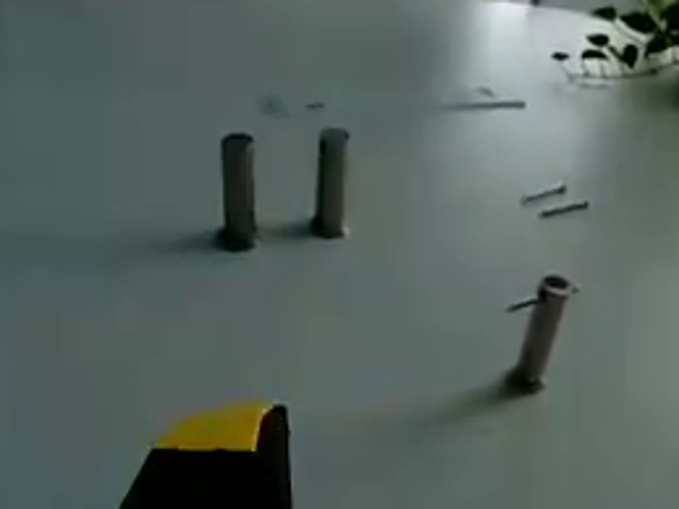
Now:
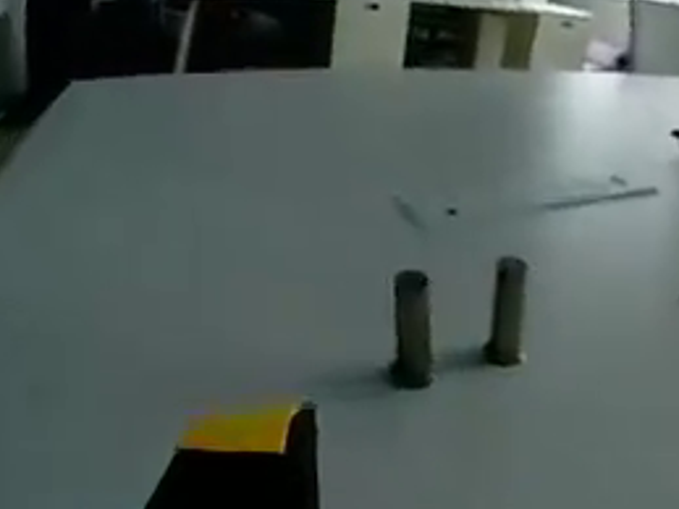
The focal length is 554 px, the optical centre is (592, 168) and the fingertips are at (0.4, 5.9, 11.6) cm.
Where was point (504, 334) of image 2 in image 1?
[329, 207]
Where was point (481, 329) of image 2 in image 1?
[307, 201]
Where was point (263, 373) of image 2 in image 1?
[107, 236]
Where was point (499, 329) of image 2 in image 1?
[324, 201]
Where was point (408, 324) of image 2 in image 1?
[234, 187]
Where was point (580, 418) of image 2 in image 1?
[388, 291]
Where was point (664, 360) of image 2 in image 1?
[488, 249]
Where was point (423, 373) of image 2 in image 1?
[246, 237]
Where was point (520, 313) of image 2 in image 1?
[343, 186]
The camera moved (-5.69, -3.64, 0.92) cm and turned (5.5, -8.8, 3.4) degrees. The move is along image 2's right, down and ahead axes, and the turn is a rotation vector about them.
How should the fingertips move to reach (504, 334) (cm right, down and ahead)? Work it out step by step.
Same point in image 1: (329, 207)
Lens distortion: too large to triangulate
Estimated depth: about 31.0 cm
Right of the camera: about -5.1 cm
Down from the camera: about 9.7 cm
Offset = (right, down, depth) - fingertips = (-5.1, 9.7, 31.0) - (0.4, 5.9, 11.6) = (-5.5, 3.8, 19.4) cm
Would closing now pinch that exact spot? no
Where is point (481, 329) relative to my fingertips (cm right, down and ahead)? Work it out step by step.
Same point in image 1: (307, 201)
Lens distortion: too large to triangulate
Estimated depth: about 34.5 cm
Right of the camera: about -7.3 cm
Down from the camera: about 10.5 cm
Offset = (right, down, depth) - fingertips = (-7.3, 10.5, 34.5) - (0.4, 5.9, 11.6) = (-7.7, 4.6, 22.9) cm
Would closing now pinch that exact spot? no
